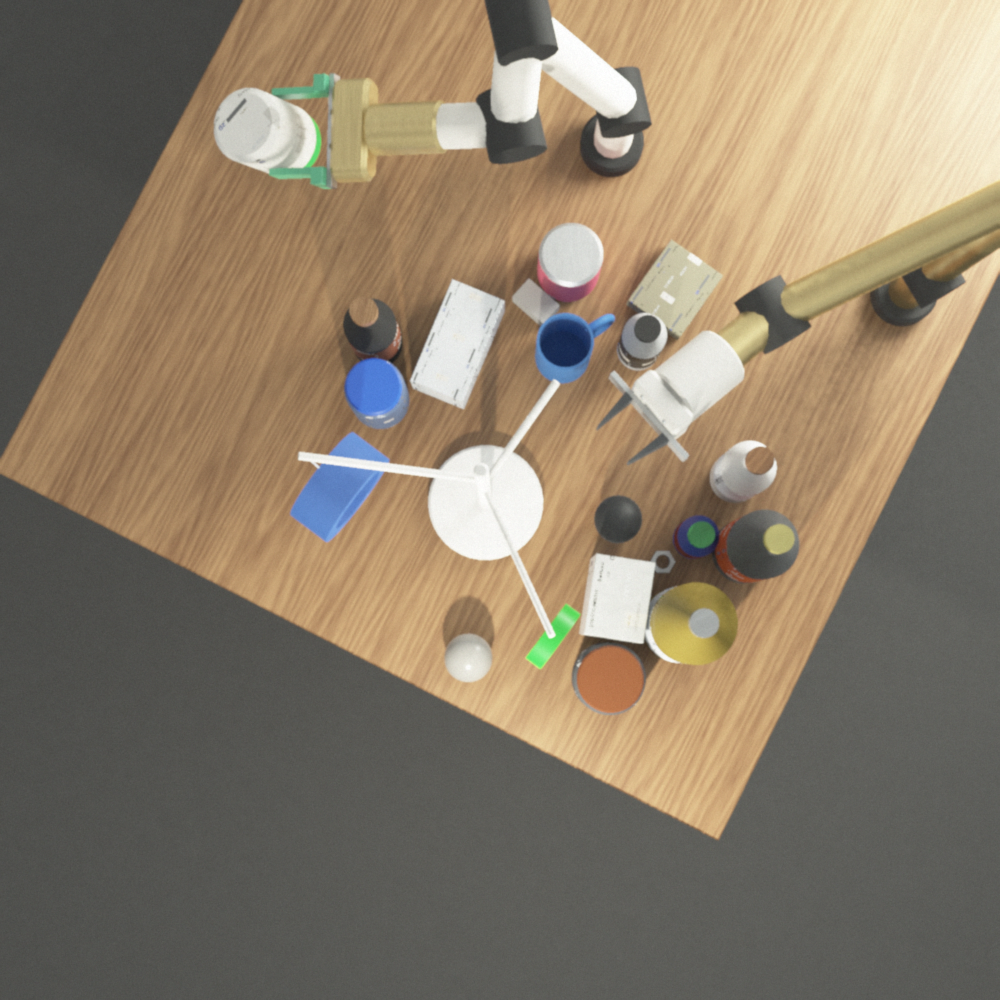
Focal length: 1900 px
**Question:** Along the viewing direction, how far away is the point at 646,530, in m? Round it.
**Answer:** 2.3

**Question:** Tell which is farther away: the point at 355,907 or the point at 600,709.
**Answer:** point at 355,907

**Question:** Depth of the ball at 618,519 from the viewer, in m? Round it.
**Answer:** 2.2

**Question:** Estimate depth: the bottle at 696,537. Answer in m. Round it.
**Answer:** 2.2

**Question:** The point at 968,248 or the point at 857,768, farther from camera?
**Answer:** point at 857,768

